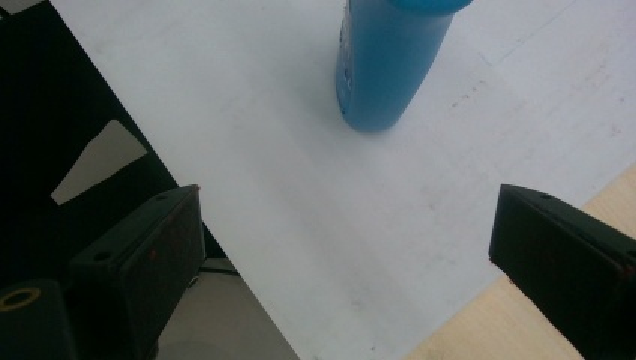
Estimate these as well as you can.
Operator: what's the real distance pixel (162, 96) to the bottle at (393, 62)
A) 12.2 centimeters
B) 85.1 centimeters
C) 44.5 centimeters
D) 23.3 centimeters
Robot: D)
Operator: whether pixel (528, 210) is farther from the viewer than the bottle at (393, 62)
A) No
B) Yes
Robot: A)
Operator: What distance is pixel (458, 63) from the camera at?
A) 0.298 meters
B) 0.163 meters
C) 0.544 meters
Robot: A)
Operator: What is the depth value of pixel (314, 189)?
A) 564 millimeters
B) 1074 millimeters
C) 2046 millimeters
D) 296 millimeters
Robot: D)
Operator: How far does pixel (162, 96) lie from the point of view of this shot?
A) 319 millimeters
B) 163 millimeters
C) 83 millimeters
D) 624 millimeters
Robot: A)
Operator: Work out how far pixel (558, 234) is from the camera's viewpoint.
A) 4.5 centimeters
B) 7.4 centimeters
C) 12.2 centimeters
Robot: B)
